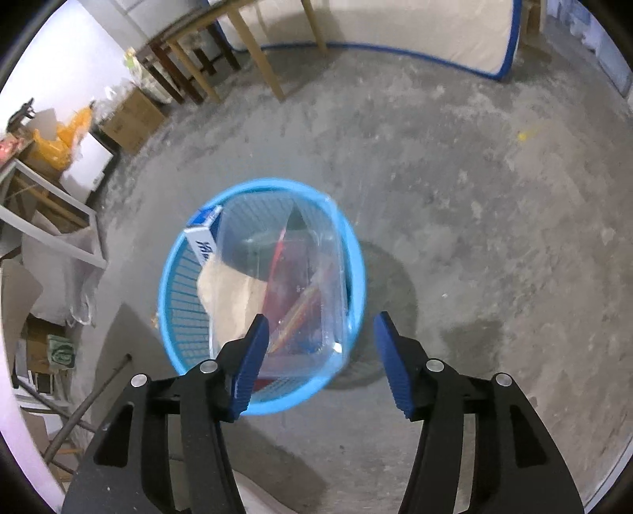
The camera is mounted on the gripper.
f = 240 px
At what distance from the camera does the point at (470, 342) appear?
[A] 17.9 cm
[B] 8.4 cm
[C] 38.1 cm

[C] 38.1 cm

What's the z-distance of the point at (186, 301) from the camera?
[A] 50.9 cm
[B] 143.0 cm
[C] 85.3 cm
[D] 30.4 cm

[D] 30.4 cm

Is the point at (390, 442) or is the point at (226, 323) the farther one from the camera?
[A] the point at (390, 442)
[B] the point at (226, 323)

[A] the point at (390, 442)

